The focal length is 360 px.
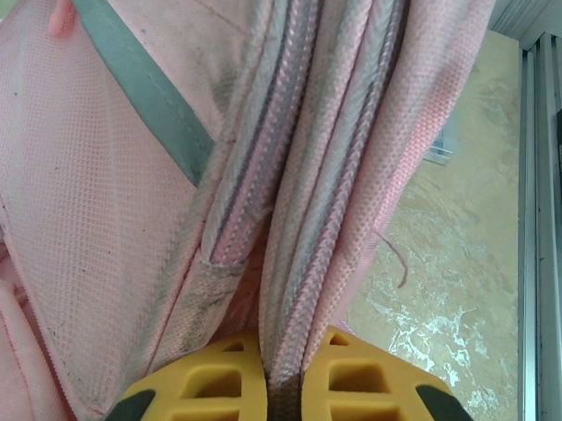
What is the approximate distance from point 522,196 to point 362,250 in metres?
0.363

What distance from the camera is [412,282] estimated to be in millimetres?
274

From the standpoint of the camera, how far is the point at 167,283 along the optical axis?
75 mm

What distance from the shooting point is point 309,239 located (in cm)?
6.2

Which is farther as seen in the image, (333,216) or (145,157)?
(145,157)

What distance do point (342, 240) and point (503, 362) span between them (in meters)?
0.259

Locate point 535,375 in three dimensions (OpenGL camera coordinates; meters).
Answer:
(0.180, -0.117, -0.252)

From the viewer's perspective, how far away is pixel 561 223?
13.24 inches

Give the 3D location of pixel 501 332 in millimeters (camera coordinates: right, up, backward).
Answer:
(163, -90, -263)

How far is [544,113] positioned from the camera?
0.441m

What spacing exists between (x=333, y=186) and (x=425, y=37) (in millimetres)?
27

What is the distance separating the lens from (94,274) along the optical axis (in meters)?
0.106

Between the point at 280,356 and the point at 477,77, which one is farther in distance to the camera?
the point at 477,77

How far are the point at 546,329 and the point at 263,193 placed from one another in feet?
1.017

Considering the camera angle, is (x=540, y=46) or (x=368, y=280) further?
(x=540, y=46)

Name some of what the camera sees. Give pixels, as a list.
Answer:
- zip bands (276,124)

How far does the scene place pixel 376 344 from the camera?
0.242m

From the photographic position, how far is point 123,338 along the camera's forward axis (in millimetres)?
92
